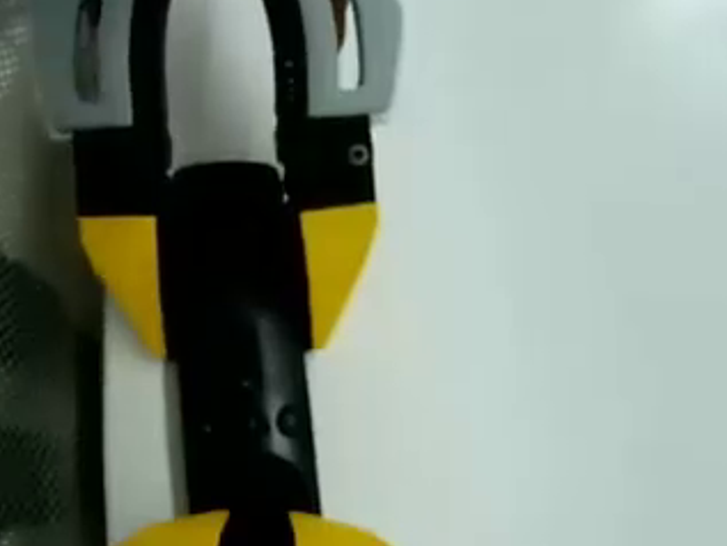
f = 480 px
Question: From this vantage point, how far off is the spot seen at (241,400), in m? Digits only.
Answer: 0.130

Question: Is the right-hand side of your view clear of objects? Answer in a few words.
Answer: Yes, it's clear.

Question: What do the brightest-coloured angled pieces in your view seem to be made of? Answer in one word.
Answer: Plastic

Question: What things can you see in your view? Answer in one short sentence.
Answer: I can see a long black object, yellow, grey and black gripper-like parts, a white surface and a dark mesh-like material.

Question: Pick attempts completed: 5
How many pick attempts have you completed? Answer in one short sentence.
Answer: I have completed 5 pick attempts.

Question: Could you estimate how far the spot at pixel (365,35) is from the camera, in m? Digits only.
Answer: 0.107

